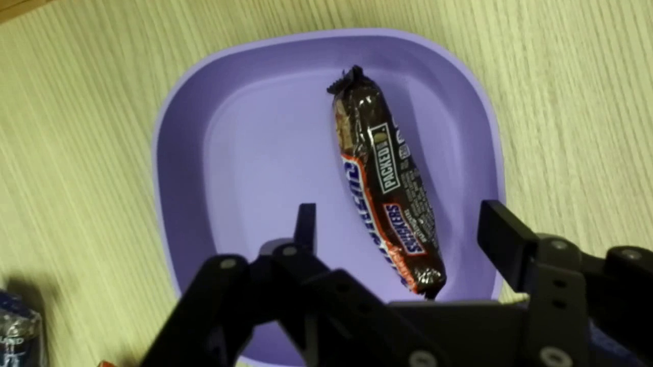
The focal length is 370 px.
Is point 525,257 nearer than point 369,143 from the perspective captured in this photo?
Yes

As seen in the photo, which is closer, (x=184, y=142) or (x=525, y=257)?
(x=525, y=257)

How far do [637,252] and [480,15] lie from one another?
14.0 cm

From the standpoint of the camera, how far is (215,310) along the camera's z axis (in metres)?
0.093

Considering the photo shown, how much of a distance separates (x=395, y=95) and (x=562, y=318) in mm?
150

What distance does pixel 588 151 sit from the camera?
20.2 cm

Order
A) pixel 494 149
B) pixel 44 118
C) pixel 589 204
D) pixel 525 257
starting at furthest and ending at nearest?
pixel 44 118 → pixel 589 204 → pixel 494 149 → pixel 525 257

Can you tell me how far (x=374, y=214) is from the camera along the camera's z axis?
0.627ft

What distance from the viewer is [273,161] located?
0.229m

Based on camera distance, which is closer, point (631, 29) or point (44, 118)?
point (631, 29)

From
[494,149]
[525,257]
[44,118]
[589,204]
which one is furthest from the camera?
[44,118]

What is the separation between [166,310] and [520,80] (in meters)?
0.264

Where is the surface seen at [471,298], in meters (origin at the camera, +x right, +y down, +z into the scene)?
(0.080, 0.065, 0.210)

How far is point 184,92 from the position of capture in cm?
21.2

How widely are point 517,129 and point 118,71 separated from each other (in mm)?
239

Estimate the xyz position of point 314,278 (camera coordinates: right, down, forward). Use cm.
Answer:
(-0.4, 2.5, 10.0)

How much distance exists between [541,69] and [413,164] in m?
0.085

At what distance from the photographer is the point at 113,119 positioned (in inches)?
9.41

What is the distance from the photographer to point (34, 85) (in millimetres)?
244

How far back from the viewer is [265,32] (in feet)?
0.709

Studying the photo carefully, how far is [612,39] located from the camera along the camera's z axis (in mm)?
192

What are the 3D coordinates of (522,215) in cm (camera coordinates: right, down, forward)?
(11.0, 1.8, 21.4)

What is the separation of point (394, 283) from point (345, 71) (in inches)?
5.12
